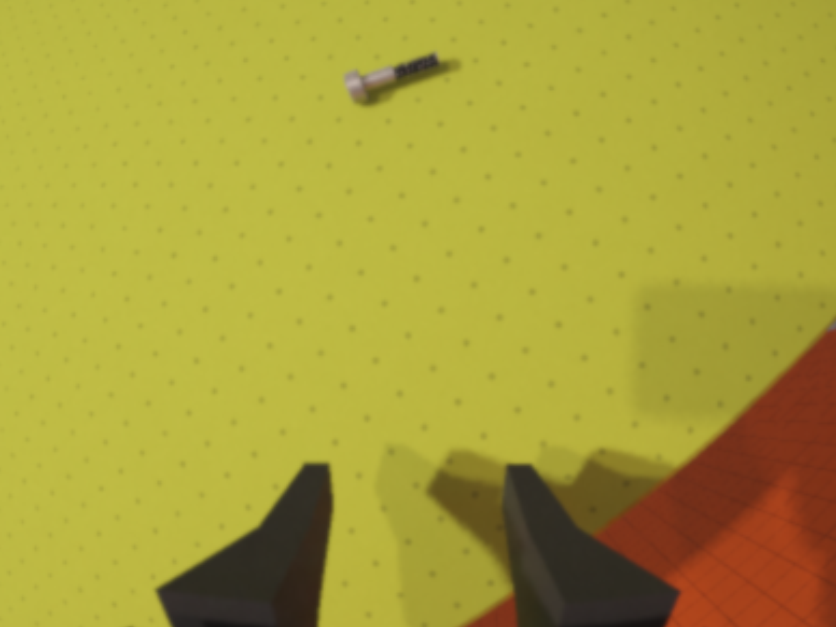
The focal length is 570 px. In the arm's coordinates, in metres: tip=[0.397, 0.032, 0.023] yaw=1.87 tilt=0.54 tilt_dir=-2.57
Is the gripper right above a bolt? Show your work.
Bolt: pixel (384, 76)
Where the gripper would land: (432, 472)
Gap right in the image ≈ -0.015 m
Gap up in the image ≈ 0.124 m
Image right, in the arm's axes = (cos(yaw), sin(yaw)) = (cos(1.87), sin(1.87)) = (-0.295, 0.956)
Image up, in the arm's axes = (-sin(yaw), cos(yaw)) = (-0.956, -0.295)
Move = gap right × image right + gap up × image up = -0.015 × (-0.295, 0.956) + 0.124 × (-0.956, -0.295) = (-0.114, -0.051) m
New position = tip + move = (0.397, 0.032) + (-0.114, -0.051) = (0.283, -0.019) m
Distance to move = √((-0.114)² + (-0.051)²) = 0.125 m
Lined up (within 0.02 m)? 0.125 ≥ 0.02, so no
